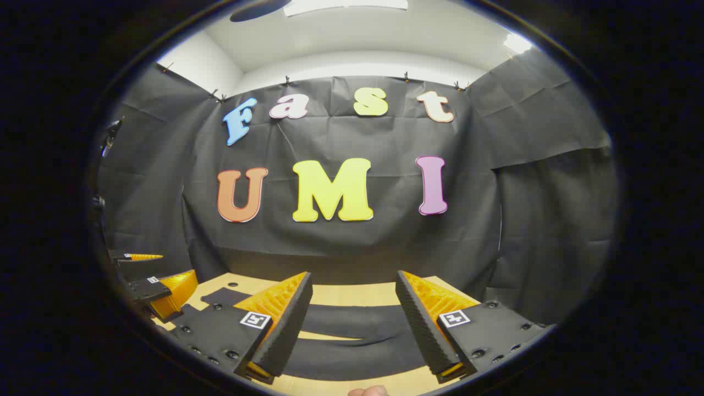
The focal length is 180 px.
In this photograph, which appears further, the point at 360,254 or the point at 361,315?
the point at 360,254

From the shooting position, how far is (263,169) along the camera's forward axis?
745 millimetres

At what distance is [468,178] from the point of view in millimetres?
773

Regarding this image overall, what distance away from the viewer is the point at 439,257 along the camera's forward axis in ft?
2.525

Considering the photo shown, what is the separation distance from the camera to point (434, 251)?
768 millimetres

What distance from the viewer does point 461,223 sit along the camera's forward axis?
77.0cm

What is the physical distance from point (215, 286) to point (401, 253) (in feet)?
3.018

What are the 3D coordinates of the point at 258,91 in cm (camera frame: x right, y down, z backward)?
(-59.6, -79.5, -77.6)

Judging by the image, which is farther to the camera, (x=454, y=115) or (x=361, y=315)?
(x=454, y=115)

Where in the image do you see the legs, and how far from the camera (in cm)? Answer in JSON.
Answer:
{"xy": [352, 322], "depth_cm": 41.4}

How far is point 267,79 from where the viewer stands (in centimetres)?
78.0

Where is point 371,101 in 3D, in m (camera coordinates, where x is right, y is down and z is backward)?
(0.099, -0.618, -0.805)

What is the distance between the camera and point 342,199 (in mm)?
745

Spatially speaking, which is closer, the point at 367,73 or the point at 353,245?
the point at 353,245

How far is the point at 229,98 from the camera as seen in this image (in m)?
0.751

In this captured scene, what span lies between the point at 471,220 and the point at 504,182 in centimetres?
31.5

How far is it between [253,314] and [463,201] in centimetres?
93.9

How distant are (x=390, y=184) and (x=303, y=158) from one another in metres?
0.410
